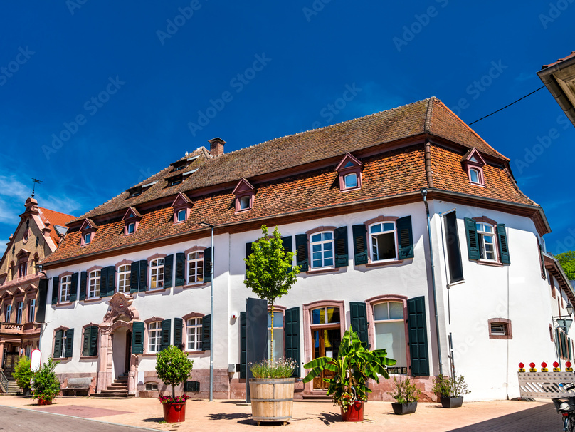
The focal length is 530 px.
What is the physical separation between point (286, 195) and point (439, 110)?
7620 mm

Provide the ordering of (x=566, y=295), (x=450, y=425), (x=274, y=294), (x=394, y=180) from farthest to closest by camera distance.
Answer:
1. (x=566, y=295)
2. (x=394, y=180)
3. (x=274, y=294)
4. (x=450, y=425)

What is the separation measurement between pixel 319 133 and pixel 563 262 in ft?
171

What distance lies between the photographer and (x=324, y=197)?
2034cm

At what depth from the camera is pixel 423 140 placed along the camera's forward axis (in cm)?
1903

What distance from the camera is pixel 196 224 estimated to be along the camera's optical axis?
2360cm

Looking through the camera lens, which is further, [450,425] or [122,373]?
[122,373]

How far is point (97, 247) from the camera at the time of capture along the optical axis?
2741 centimetres

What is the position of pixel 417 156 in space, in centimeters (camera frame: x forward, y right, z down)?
(1907, 466, -214)

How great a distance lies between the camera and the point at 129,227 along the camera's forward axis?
26.8m

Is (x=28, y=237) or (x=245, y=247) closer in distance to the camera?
(x=245, y=247)

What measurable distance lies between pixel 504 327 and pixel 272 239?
29.4ft

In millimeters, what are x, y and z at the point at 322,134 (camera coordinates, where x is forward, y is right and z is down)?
(25270, 1649, -3905)

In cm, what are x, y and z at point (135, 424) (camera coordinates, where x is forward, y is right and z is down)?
(1352, -394, 540)

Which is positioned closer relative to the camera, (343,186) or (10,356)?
(343,186)

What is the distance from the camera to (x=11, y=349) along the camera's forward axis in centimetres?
3153

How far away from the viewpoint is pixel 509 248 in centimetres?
1916

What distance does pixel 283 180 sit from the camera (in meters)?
22.2

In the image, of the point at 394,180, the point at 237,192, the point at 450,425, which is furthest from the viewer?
the point at 237,192

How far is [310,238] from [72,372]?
1470 centimetres

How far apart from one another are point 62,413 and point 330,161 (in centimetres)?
1300

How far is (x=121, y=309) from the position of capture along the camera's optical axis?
2479 cm

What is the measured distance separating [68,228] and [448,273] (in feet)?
73.7
